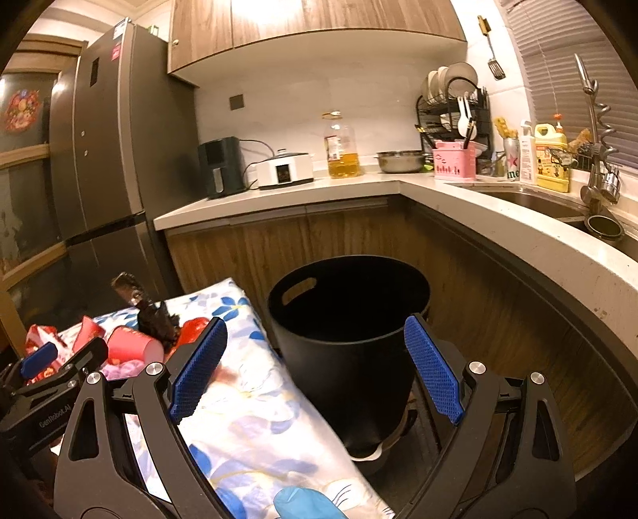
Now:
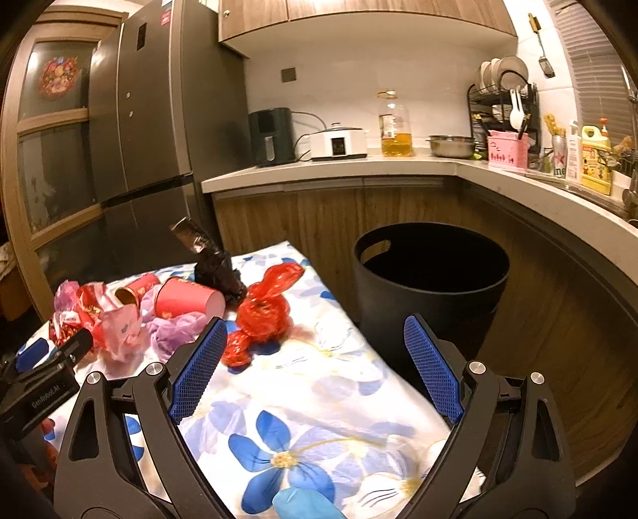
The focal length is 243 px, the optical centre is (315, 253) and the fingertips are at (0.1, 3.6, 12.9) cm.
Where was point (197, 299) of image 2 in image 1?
[136, 347]
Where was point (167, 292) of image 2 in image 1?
[114, 341]
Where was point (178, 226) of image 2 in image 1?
[117, 281]
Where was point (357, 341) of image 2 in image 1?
[276, 382]
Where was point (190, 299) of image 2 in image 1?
[131, 348]
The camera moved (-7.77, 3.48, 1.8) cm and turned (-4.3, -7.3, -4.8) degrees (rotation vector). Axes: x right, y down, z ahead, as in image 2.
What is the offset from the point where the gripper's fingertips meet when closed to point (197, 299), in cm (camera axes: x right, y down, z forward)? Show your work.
Match in image 1: (136, 347)
Lens distortion: too large to triangulate
Estimated depth ≈ 27.3 cm
Right of the camera ≈ -14.8 cm
Down from the camera ≈ 5.6 cm
Offset = (right, down, depth) - fingertips = (-14.8, 5.6, 27.3) - (0.1, 3.6, 12.9) = (-14.9, 2.0, 14.4) cm
Is that point where the fingertips would close? no
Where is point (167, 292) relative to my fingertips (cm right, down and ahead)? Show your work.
Match in image 1: (114, 341)
Lens distortion: too large to triangulate
Estimated depth ≈ 27.7 cm
Right of the camera ≈ -19.8 cm
Down from the camera ≈ 5.2 cm
Offset = (right, down, depth) - fingertips = (-19.8, 5.2, 27.7) - (0.1, 3.6, 12.9) = (-19.9, 1.6, 14.8) cm
Is that point where the fingertips would close? no
